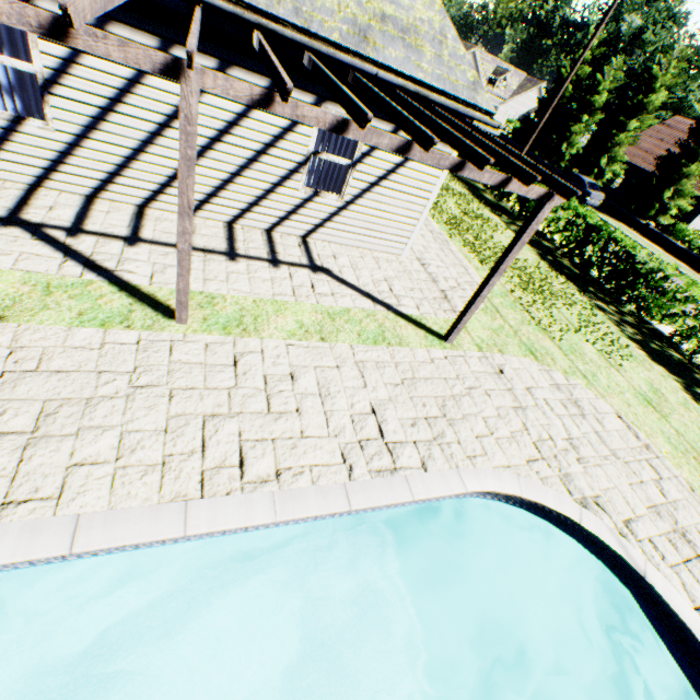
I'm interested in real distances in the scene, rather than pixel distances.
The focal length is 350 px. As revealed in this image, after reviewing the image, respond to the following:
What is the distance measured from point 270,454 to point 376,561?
3.84 meters

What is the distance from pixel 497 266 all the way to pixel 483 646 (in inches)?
260

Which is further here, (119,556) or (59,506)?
(119,556)

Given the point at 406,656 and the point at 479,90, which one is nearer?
the point at 406,656

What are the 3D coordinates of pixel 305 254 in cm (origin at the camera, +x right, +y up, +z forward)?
(-95, 206, 753)

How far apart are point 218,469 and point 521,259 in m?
12.2

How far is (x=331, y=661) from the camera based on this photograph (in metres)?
5.16

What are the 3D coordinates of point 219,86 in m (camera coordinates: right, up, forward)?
(-1.20, 2.42, 3.22)

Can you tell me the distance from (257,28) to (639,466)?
9411mm

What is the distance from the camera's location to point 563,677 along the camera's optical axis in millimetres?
5695

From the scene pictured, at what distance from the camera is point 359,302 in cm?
692

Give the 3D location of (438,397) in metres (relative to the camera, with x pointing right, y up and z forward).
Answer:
(1.44, -0.78, 5.73)

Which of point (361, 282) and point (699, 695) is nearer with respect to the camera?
point (699, 695)

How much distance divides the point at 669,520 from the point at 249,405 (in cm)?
674

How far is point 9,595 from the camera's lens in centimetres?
332

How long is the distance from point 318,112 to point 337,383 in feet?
11.0

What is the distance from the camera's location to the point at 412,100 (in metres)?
6.55

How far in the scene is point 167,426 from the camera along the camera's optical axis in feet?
12.7

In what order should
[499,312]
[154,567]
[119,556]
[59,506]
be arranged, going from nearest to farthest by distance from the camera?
[59,506]
[119,556]
[154,567]
[499,312]

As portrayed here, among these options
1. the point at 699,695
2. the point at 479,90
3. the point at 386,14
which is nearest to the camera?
the point at 699,695

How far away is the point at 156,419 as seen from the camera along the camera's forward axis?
3.88 m

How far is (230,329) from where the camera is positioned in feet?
17.1

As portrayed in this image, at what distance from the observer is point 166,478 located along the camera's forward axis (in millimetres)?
3498
